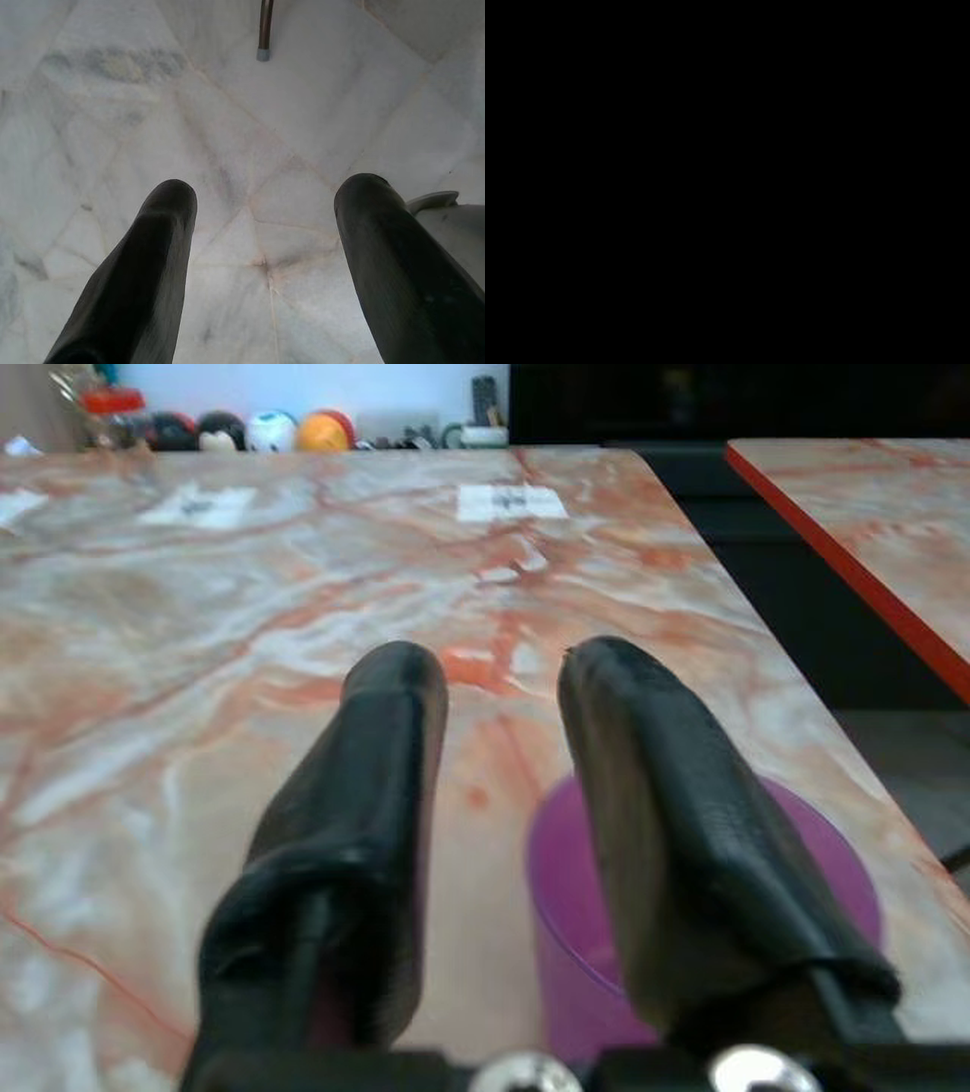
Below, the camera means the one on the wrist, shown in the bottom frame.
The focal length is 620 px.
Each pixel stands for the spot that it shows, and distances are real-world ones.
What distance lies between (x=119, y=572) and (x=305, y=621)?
18.0 centimetres

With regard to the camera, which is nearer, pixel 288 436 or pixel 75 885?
pixel 75 885

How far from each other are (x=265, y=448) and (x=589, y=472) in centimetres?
79.8

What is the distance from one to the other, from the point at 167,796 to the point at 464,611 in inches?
8.51

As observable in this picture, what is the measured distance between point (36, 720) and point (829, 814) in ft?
1.276

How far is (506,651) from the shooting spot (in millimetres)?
369

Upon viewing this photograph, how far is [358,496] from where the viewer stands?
0.613 meters

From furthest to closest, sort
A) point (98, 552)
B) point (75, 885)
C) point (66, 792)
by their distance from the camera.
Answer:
1. point (98, 552)
2. point (66, 792)
3. point (75, 885)

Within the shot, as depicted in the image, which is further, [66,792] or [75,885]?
[66,792]

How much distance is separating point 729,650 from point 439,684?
320mm

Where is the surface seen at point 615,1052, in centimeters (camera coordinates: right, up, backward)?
(1.3, -3.1, -5.7)

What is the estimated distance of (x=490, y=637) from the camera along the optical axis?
382mm

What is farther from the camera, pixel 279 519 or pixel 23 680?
pixel 279 519

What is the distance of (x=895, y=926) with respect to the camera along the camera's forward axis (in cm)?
22.1

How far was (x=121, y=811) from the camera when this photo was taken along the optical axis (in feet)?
0.873

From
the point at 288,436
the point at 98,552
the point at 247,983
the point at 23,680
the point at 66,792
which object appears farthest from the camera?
the point at 288,436

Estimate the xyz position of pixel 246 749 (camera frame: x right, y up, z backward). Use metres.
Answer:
(-0.114, -0.013, -0.297)

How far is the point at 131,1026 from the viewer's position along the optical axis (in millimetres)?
192

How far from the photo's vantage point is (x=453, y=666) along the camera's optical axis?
356mm

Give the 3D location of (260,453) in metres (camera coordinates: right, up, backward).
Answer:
(-0.271, 0.331, -0.754)

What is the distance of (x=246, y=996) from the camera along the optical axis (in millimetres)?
64

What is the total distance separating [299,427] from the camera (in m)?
1.225

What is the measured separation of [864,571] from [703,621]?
0.471 ft
